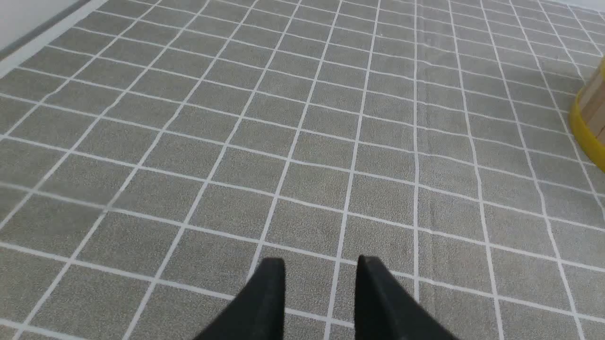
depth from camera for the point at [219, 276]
23.3 cm
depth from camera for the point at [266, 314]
8.4 cm
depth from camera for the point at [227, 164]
29.7 cm
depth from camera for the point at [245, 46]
41.8 cm
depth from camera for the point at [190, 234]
24.9 cm
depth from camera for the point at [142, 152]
29.2 cm
